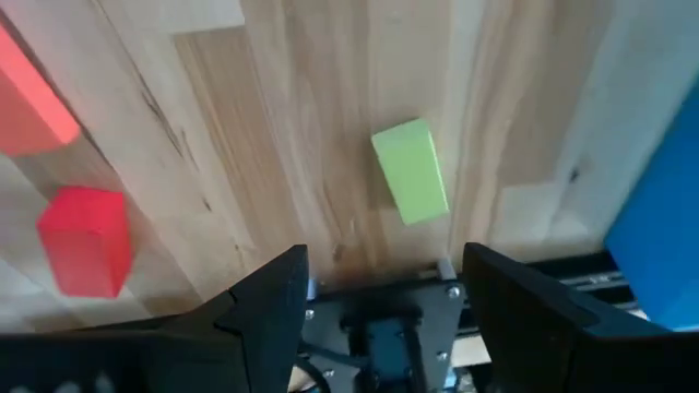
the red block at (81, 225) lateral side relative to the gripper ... Left.
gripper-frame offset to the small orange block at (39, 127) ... Left 15 cm / up 3 cm / forward 6 cm.
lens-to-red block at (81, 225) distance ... 18 cm.
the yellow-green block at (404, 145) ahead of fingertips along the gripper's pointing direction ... 9 cm.
